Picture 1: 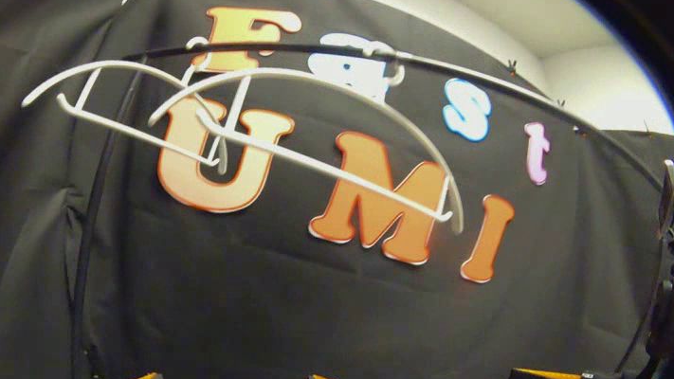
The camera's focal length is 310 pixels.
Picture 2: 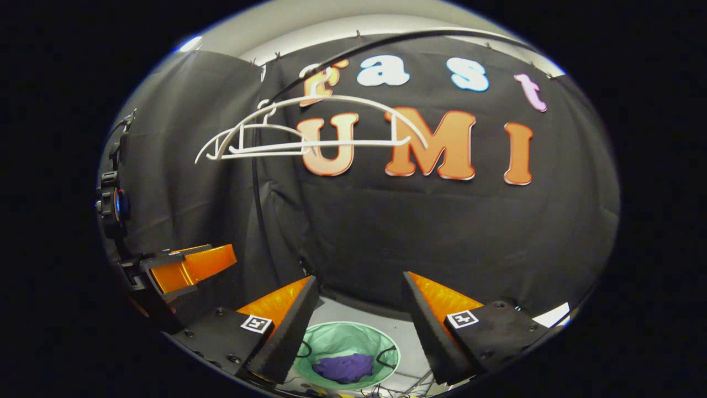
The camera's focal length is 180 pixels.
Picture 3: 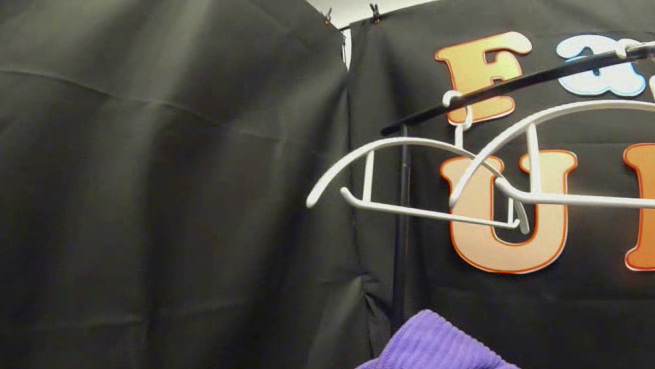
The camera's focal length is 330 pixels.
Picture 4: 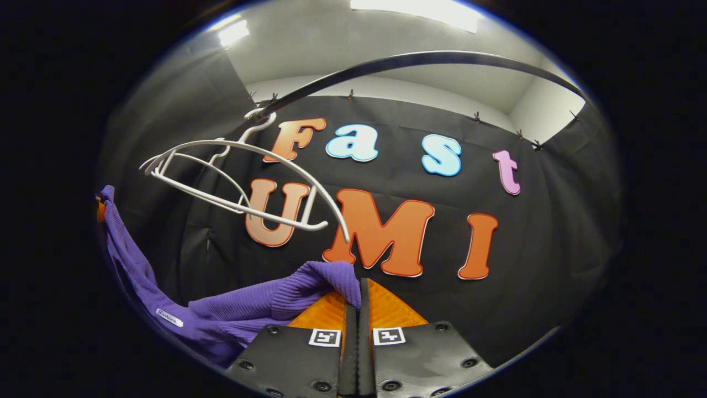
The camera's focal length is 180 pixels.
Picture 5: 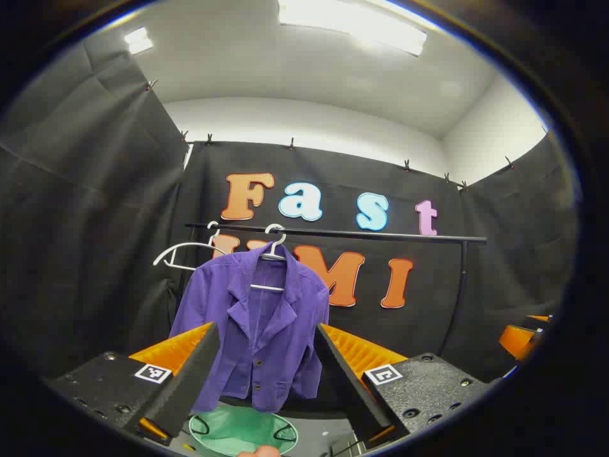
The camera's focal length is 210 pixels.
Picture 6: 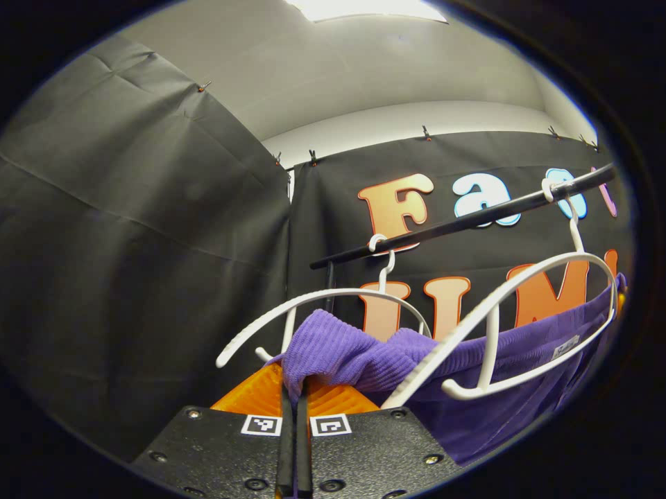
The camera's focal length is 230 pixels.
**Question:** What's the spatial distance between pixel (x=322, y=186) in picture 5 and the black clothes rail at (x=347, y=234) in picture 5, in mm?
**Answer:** That's roughly 659 mm.

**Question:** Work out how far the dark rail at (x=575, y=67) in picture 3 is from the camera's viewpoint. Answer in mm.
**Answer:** Roughly 237 mm.

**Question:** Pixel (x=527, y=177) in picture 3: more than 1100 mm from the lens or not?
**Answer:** No

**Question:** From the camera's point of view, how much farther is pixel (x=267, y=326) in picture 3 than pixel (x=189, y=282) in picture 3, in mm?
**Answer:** 105 mm behind.

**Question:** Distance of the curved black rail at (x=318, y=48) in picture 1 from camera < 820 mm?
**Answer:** Yes

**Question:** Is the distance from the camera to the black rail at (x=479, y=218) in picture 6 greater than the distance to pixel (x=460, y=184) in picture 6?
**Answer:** No

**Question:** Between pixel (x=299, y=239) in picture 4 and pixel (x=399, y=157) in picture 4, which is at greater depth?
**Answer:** Pixel (x=399, y=157) in picture 4, it's more distant.

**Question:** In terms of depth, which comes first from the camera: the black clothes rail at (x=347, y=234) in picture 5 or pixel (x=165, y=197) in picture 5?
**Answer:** It looks like the black clothes rail at (x=347, y=234) in picture 5 is nearer.

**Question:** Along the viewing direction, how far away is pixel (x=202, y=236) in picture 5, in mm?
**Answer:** The camera is 1005 mm from pixel (x=202, y=236) in picture 5.

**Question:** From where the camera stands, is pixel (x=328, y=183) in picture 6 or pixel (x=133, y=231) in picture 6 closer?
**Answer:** Pixel (x=133, y=231) in picture 6, it seems.

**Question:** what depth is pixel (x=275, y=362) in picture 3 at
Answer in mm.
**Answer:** Roughly 591 mm.

